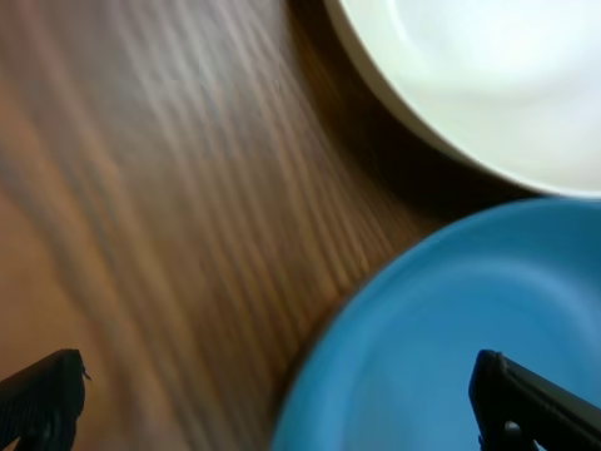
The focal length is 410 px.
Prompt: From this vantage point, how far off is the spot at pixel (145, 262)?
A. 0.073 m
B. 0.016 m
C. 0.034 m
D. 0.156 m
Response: D. 0.156 m

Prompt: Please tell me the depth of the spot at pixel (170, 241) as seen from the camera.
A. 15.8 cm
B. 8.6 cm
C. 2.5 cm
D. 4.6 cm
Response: A. 15.8 cm

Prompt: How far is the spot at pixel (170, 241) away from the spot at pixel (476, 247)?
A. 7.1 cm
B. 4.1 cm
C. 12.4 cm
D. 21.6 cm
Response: C. 12.4 cm

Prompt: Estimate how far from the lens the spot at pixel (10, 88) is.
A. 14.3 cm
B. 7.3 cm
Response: A. 14.3 cm

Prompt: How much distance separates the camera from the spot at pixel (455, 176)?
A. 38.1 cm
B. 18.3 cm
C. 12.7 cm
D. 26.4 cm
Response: B. 18.3 cm

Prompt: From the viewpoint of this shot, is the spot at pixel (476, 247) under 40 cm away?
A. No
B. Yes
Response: B. Yes

